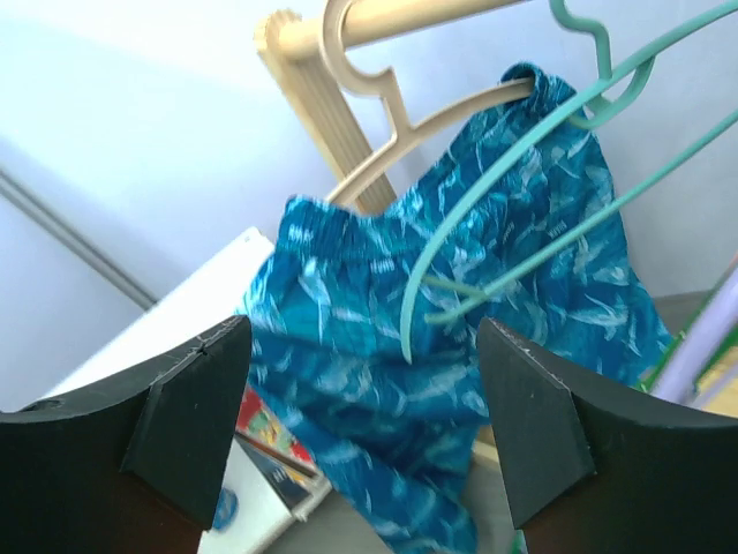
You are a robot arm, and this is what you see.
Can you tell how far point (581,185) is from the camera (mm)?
497 millimeters, roughly.
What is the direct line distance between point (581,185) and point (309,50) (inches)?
Approximately 13.0 inches.
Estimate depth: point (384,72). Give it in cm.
The camera is 33.0 centimeters from point (384,72).
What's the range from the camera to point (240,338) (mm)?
Point (240,338) sits about 140 millimeters away.
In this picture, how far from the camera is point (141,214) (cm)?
The camera is 77.8 centimeters from point (141,214).
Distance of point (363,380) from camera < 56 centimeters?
yes
